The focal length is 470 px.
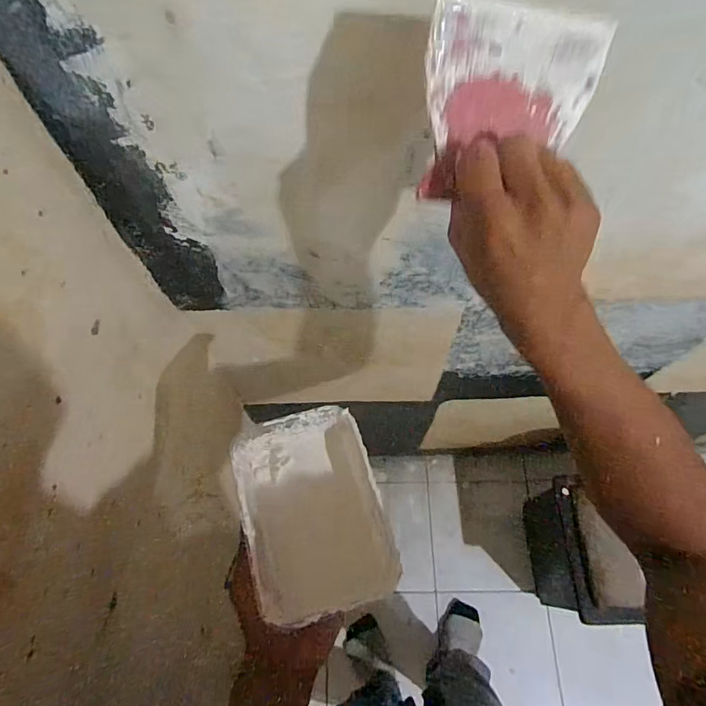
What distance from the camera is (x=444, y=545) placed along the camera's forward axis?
4.323 ft

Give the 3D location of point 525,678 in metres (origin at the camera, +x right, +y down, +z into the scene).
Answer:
(0.442, 0.835, 1.206)

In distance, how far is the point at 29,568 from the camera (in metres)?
0.345

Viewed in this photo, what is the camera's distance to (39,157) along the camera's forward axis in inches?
14.29

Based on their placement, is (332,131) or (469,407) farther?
(469,407)

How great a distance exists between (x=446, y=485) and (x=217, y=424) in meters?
0.826

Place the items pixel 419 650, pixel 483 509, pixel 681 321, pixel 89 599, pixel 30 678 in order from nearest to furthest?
pixel 30 678
pixel 89 599
pixel 681 321
pixel 419 650
pixel 483 509

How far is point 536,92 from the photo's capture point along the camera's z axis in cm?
29.0

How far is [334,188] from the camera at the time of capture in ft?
1.447

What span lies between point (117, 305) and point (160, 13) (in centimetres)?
27.3

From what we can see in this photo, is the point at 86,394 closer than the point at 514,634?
Yes

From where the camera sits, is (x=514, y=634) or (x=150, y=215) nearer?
(x=150, y=215)

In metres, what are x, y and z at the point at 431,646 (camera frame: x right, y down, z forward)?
(0.201, 0.751, 1.203)

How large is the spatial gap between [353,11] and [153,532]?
0.546m

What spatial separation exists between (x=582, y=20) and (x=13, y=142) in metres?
0.387

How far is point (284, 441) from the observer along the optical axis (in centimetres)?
46.6

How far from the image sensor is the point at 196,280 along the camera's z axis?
1.912 ft

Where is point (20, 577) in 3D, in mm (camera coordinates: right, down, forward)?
(-238, 161, 336)

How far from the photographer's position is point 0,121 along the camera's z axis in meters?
0.326

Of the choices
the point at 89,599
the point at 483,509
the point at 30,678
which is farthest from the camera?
the point at 483,509

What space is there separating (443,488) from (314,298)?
94.0cm

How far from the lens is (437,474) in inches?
54.96

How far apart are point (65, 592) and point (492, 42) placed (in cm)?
49.7
